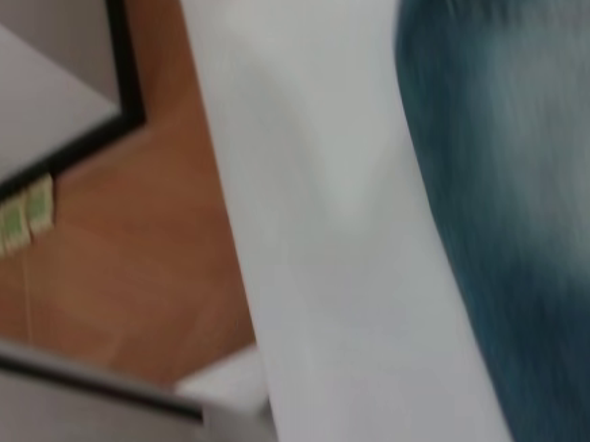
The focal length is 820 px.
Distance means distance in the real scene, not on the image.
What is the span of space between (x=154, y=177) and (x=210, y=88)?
42.10 inches

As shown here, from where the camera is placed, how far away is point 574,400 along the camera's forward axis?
0.29 meters

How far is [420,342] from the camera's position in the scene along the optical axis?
326mm

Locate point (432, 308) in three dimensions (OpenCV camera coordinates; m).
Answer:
(0.055, 0.036, 0.329)

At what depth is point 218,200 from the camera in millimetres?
1392

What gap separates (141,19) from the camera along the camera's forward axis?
5.499ft

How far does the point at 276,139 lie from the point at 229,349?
903mm

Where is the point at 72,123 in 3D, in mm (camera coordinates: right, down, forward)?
(-410, -181, 1538)

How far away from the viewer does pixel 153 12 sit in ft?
5.48

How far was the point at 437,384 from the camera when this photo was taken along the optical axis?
31.7cm

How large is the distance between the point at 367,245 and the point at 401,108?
67 mm

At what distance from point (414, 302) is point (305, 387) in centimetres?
5.9

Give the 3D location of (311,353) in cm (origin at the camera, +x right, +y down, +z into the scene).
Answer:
(0.7, 5.6, 34.9)

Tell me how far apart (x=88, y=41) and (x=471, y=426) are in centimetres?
138.0

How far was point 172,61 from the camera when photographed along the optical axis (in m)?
1.59

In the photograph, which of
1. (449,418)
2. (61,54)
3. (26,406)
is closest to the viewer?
(449,418)

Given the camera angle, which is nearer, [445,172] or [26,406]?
[445,172]

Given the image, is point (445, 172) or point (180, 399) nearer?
point (445, 172)

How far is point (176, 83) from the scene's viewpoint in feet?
5.12

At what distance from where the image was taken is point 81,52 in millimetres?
1507

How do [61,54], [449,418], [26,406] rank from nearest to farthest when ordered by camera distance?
[449,418], [26,406], [61,54]

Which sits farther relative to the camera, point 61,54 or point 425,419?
point 61,54

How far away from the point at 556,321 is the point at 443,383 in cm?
4.9
